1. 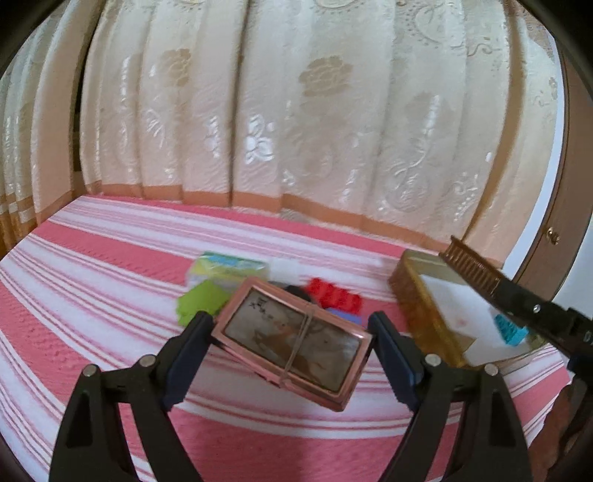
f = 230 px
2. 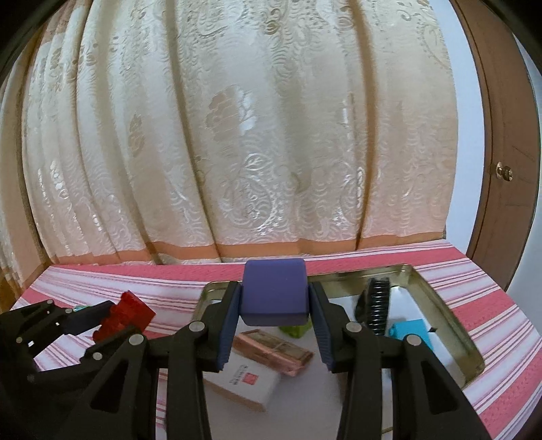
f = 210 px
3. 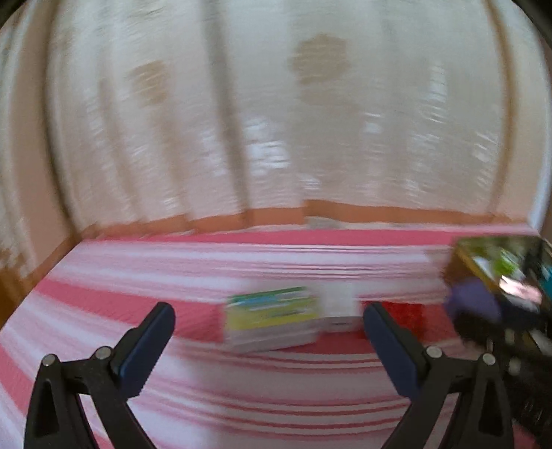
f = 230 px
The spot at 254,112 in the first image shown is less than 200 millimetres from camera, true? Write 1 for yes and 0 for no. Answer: 0
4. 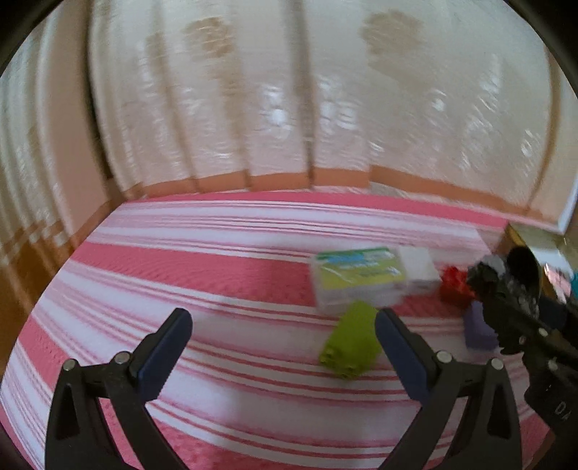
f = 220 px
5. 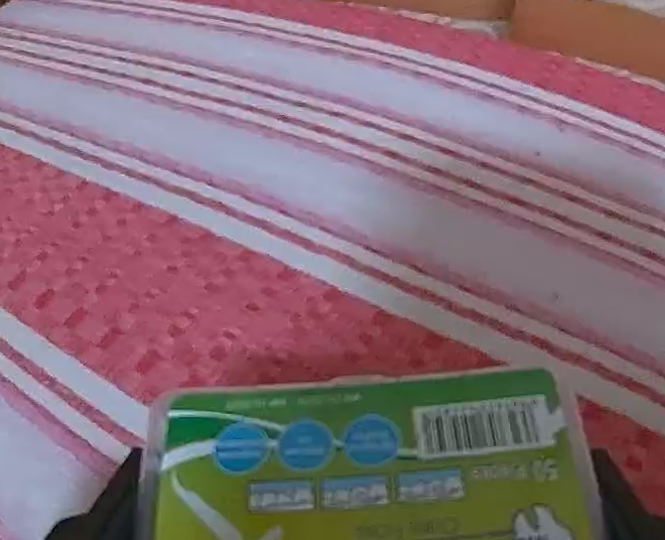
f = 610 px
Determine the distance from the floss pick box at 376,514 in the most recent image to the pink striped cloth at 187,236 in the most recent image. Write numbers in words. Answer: one hundred five millimetres
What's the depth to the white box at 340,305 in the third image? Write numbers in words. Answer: one hundred eighty-eight millimetres
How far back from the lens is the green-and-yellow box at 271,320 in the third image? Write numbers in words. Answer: one hundred sixty-eight millimetres
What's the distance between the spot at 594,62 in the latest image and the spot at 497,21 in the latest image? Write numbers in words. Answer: forty-five millimetres
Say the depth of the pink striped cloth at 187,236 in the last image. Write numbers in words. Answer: one hundred sixty-nine millimetres
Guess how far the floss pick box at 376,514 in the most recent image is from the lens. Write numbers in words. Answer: eighty-seven millimetres
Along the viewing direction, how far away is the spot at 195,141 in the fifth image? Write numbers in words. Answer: one hundred ninety-nine millimetres
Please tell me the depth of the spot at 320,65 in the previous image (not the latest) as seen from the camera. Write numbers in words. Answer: one hundred ninety-four millimetres
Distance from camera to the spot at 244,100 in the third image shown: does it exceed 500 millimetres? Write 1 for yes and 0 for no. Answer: 0
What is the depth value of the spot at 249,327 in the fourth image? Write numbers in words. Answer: one hundred sixty-one millimetres
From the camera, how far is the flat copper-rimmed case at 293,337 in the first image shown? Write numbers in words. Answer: ninety-nine millimetres
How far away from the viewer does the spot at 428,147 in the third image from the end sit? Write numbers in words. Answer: two hundred ninety-two millimetres
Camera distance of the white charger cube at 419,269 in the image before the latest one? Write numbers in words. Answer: one hundred sixty-nine millimetres
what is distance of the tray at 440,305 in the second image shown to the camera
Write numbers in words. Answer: one hundred seventy-seven millimetres
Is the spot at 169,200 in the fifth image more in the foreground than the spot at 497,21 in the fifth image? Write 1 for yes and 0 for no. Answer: 1
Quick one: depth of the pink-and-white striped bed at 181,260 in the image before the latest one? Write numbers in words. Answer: two hundred twenty-five millimetres
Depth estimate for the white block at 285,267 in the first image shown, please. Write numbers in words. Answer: two hundred fifty-eight millimetres
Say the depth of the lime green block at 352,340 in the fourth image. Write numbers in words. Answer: one hundred fifteen millimetres
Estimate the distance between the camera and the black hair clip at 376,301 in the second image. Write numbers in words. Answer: two hundred millimetres
